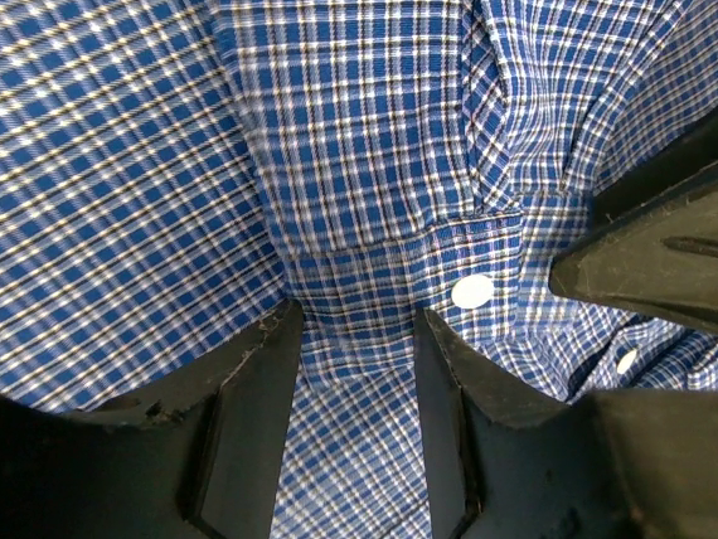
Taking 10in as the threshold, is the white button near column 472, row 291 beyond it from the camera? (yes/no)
No
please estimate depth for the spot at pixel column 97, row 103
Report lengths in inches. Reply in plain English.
The range from the camera to the spot at pixel column 97, row 103 is 4.6in.
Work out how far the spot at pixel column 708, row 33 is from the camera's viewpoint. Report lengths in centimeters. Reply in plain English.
The spot at pixel column 708, row 33 appears at a camera distance of 19.0cm.
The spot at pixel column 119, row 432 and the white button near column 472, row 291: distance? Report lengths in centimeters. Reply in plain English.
The estimated distance from the white button near column 472, row 291 to the spot at pixel column 119, row 432 is 12.6cm.
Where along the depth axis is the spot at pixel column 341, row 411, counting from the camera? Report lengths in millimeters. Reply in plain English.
The spot at pixel column 341, row 411 has a depth from the camera of 172mm.
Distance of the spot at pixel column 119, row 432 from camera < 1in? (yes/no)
No
